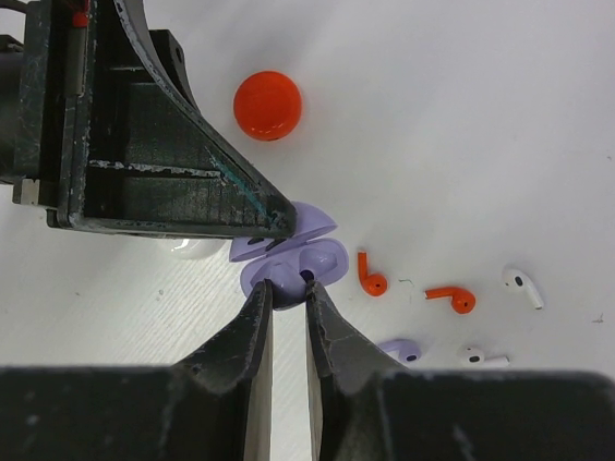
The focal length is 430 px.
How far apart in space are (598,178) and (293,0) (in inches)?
9.75

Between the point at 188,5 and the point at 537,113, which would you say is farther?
the point at 188,5

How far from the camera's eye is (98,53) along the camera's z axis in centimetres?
15.5

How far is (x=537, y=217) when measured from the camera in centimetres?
28.6

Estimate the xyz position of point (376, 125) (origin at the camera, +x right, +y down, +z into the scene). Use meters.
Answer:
(0.049, -0.074, 0.305)

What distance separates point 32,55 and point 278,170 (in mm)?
178

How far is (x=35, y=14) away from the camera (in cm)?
15.3

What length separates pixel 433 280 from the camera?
29.0 cm

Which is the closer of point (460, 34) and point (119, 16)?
point (119, 16)

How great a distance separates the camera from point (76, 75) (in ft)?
0.518

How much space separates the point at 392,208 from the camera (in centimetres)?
29.8

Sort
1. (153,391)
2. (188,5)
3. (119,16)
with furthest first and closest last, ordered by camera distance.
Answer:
(188,5), (119,16), (153,391)

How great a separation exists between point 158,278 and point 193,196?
17.0 cm

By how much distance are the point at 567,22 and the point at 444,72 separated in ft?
0.288

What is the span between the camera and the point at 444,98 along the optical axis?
0.989 ft

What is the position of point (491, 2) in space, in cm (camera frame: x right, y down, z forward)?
(12.9, -16.0, 30.4)

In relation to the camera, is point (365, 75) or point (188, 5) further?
point (188, 5)

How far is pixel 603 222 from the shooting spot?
0.281 metres

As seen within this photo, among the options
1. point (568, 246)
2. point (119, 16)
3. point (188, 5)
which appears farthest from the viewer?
point (188, 5)

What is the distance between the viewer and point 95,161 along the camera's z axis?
0.498ft

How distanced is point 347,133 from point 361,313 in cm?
12.7

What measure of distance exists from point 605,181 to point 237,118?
25.1cm

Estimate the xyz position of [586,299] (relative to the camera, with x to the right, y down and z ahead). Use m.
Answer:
(0.181, 0.045, 0.278)
